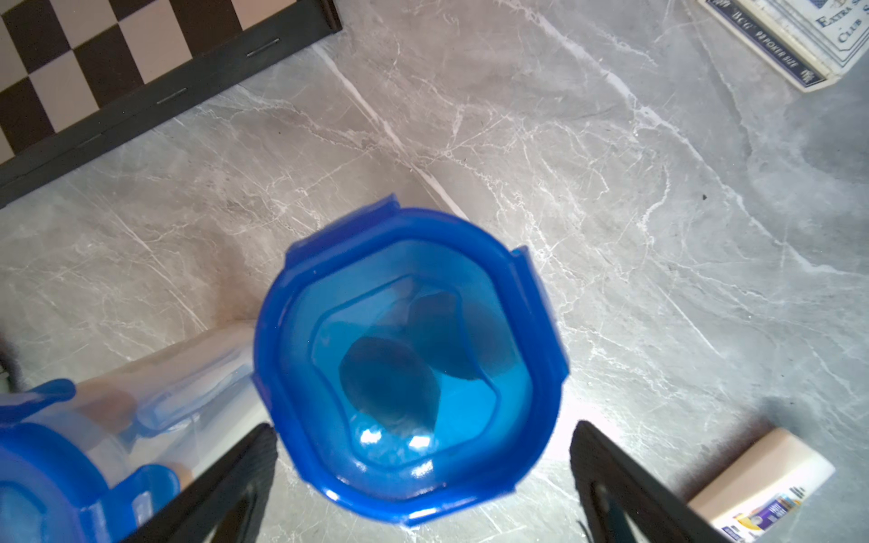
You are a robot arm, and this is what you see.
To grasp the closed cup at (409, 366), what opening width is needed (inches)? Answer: About 3.2 in.
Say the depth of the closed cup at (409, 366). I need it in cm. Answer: About 8.4 cm.
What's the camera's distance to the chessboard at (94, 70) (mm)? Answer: About 189 mm.
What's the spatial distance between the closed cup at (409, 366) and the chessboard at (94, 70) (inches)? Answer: About 10.5 in.
